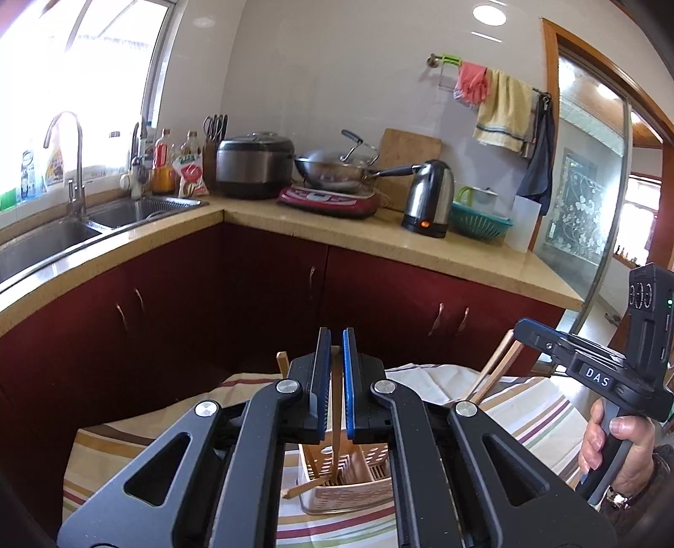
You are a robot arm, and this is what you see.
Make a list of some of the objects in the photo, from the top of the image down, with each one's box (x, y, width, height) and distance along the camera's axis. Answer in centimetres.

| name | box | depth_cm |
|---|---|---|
| yellow towel | [473, 69, 60, 83] | 75.4 |
| wooden cutting board | [376, 128, 65, 83] | 102.5 |
| stainless steel wok | [295, 130, 118, 63] | 80.4 |
| silver rice cooker | [215, 132, 80, 67] | 81.9 |
| stainless steel electric kettle | [402, 160, 53, 78] | 70.5 |
| red induction cooker | [278, 185, 102, 34] | 81.5 |
| green plastic basket | [450, 201, 63, 40] | 83.5 |

